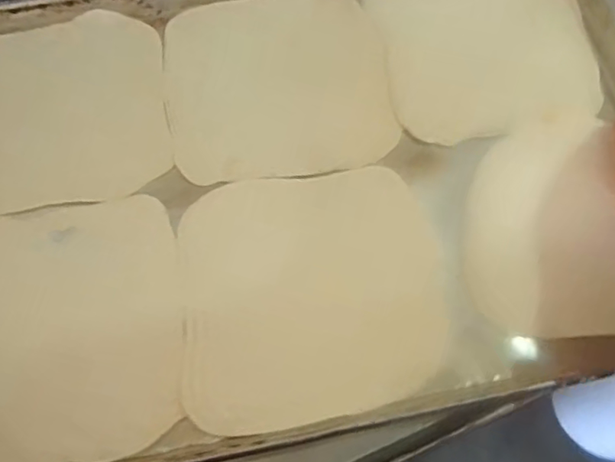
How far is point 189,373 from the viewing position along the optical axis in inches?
15.15

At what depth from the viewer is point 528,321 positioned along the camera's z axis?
411 mm

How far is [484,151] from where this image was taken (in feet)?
1.54

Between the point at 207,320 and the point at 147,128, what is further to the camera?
the point at 147,128

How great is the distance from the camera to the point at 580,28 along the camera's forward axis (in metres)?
0.51

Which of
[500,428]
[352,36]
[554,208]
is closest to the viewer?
[554,208]

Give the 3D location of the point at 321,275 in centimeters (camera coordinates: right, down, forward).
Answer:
(1.0, 3.4, 41.4)

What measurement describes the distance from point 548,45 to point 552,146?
0.10m

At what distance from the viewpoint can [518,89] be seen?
0.49 meters

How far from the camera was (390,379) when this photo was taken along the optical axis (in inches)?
15.40

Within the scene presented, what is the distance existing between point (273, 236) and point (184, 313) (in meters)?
0.09

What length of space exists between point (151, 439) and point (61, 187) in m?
0.21

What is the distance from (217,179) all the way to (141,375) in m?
0.16

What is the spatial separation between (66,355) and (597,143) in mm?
450

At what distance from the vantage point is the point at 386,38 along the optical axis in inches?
19.41

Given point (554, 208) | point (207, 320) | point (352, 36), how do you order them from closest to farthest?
point (207, 320) → point (554, 208) → point (352, 36)

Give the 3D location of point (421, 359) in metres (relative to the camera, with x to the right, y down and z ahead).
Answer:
(0.082, 0.093, 0.399)

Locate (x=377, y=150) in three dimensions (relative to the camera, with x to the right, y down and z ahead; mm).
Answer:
(58, -67, 461)

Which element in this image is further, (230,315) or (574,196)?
(574,196)

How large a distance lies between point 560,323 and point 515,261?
0.05 metres

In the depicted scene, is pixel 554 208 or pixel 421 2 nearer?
pixel 554 208

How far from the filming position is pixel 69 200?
1.425 feet

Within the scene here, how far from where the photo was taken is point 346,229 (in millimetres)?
429
